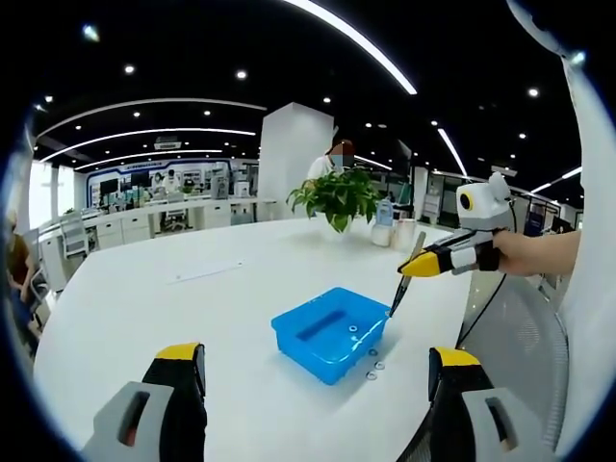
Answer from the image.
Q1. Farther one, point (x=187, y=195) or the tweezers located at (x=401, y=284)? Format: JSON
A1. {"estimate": "point (x=187, y=195)"}

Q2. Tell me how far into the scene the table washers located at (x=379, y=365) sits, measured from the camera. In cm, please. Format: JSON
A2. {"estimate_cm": 25.9}

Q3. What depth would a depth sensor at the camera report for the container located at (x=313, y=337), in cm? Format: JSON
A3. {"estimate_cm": 31.4}

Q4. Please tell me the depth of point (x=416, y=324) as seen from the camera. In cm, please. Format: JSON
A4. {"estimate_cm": 35.2}

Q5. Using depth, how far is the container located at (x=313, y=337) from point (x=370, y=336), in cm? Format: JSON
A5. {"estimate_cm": 9.7}

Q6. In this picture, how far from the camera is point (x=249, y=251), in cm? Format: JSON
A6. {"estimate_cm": 70.5}

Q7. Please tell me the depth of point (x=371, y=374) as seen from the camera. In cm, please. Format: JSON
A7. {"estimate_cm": 24.2}

